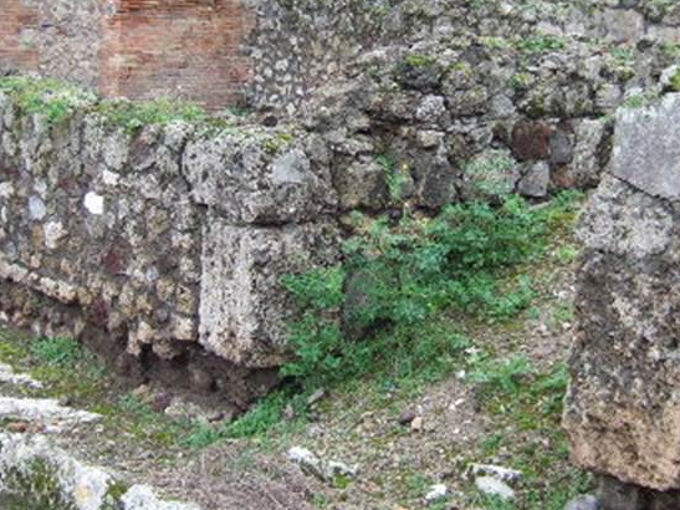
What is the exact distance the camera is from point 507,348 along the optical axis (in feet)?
14.8

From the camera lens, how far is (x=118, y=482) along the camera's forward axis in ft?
14.0

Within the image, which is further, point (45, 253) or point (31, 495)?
point (45, 253)

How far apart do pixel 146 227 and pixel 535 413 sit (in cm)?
190

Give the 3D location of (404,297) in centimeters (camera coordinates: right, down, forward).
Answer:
(24, 16, 479)

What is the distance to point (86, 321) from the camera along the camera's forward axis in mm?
5784

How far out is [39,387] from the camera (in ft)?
17.7

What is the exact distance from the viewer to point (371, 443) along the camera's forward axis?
13.8ft

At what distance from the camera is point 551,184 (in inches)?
216

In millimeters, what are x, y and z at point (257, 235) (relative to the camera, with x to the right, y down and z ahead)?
(-297, -71, 4648)

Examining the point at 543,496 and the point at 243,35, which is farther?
the point at 243,35

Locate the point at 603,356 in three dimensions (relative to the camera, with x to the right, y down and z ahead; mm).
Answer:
(681, 262, 3295)

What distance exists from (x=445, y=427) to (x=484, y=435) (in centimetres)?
17

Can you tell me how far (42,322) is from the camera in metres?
6.17

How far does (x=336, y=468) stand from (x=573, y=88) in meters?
2.33

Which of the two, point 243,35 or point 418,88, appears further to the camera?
point 243,35

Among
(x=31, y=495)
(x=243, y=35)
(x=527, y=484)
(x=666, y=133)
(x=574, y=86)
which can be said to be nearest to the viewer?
(x=666, y=133)

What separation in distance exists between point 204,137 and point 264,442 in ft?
3.91

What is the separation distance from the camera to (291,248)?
185 inches

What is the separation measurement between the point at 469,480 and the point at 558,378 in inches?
20.1

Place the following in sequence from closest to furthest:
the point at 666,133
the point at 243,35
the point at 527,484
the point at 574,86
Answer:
the point at 666,133, the point at 527,484, the point at 574,86, the point at 243,35

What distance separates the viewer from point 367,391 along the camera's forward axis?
4.61 meters

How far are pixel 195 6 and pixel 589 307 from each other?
11045 millimetres
